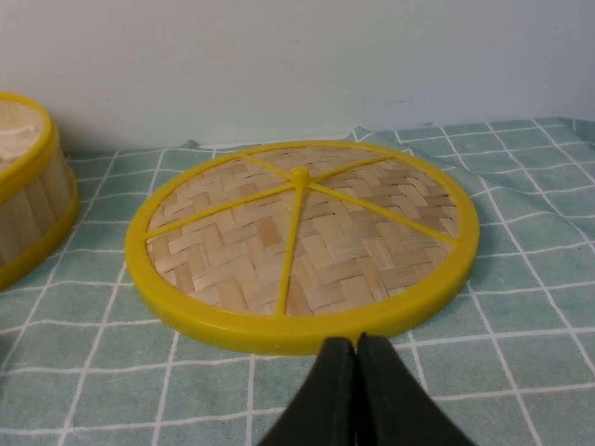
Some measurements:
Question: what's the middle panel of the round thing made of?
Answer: It looks like woven strips of bamboo or a similar plant material.

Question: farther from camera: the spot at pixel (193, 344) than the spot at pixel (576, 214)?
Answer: no

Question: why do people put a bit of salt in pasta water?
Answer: It seasons the pasta as it cooks.

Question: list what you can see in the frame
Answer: A round woven lid with a yellow rim, part of a matching basket at the left, a green surface with a pale grid, a white wall and the dark gripper tips.

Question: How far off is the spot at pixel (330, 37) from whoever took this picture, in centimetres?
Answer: roughly 49.3 centimetres

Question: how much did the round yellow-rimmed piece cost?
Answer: Can't tell from a photo.

